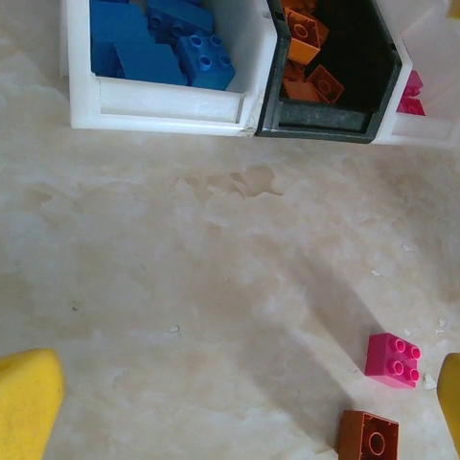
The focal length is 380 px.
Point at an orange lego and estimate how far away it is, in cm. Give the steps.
Location: (329, 88)
Opposite edges: (312, 73), (337, 98)
Apparent size = √((337 − 312)² + (98 − 73)²) = 35 px
Actual size ≈ 3.1 cm
Depth = focal length × actual size / apparent size = 380 × 3.1 / 35 = 33.7 cm
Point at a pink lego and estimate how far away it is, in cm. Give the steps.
Location: (393, 356)
Opposite edges: (390, 386), (397, 336)
Apparent size = √((397 − 390)² + (386 − 336)²) = 50 px
Actual size ≈ 3.8 cm
Depth = focal length × actual size / apparent size = 380 × 3.8 / 50 = 28.9 cm
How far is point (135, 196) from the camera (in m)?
0.242
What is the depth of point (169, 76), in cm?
24.4
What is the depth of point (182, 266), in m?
0.241
